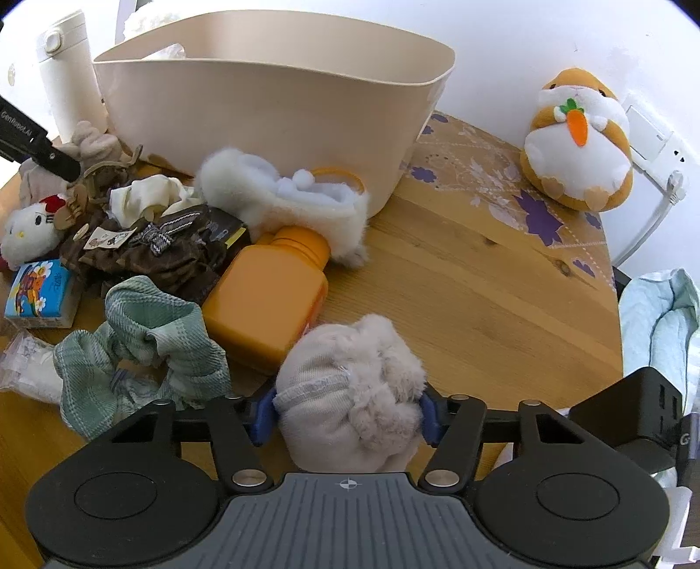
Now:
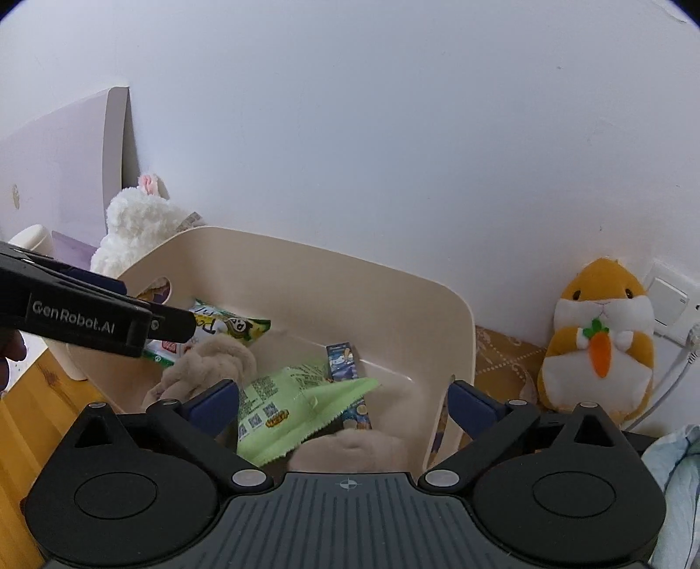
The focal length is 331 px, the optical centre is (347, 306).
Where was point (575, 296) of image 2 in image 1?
[552, 87]
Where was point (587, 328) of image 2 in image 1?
[563, 105]
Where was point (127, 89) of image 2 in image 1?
out of view
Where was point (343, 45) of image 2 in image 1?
out of view
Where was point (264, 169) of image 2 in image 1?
out of view
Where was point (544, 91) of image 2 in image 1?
out of view
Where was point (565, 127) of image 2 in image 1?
out of view
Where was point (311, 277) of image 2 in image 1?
[316, 37]
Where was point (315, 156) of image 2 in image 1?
out of view
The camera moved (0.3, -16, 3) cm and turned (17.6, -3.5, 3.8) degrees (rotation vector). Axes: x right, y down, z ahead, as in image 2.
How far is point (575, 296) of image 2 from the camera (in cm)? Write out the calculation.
Match in image 1: (552, 87)
Lens distortion: too large to triangulate
Depth ≈ 26.5 cm
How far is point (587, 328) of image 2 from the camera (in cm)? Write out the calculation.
Match in image 1: (563, 105)
Lens distortion: too large to triangulate
Depth ≈ 24.5 cm
